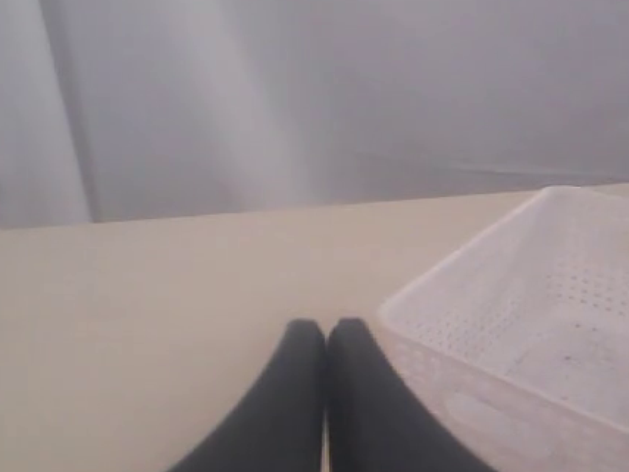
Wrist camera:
less depth (the basket seen at (598,330) vs the pale curtain seen at (378,36)) = the basket
the spot at (59,250) or the spot at (456,381) farther away = the spot at (59,250)
farther-by the spot at (471,87) vs the spot at (415,269) = 371 millimetres
the spot at (625,274) observed depth = 487 millimetres
the spot at (210,405) or the spot at (351,81) in front = the spot at (210,405)
